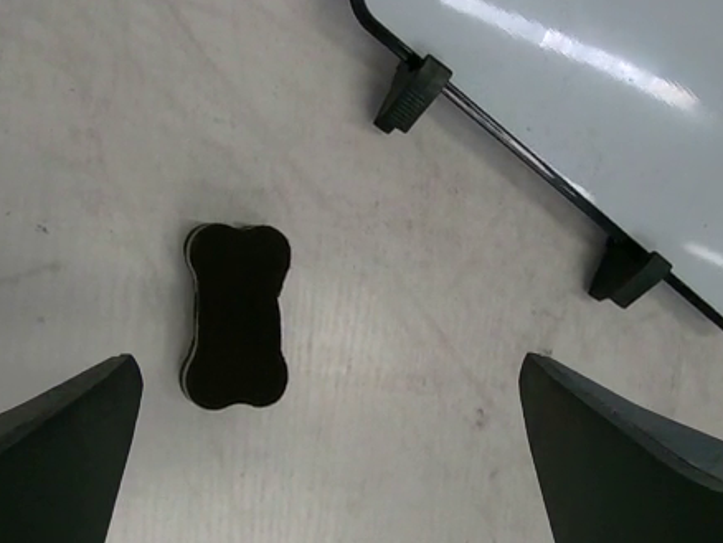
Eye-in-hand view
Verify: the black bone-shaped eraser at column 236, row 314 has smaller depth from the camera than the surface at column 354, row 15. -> yes
